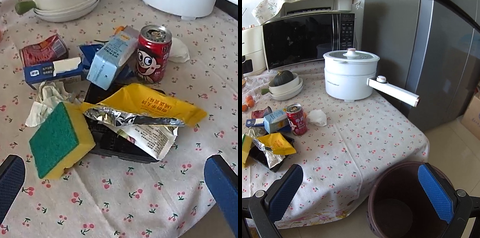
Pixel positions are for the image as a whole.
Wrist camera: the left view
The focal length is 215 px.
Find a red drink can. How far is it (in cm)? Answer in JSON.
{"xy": [152, 56], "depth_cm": 31.2}
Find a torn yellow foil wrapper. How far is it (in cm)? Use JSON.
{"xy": [150, 106], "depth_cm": 27.6}
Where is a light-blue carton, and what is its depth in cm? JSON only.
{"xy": [110, 61], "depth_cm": 28.3}
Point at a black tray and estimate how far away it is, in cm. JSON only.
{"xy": [119, 150], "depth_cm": 26.5}
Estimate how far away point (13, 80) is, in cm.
35.9
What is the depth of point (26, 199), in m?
0.240
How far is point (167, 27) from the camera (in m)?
0.476
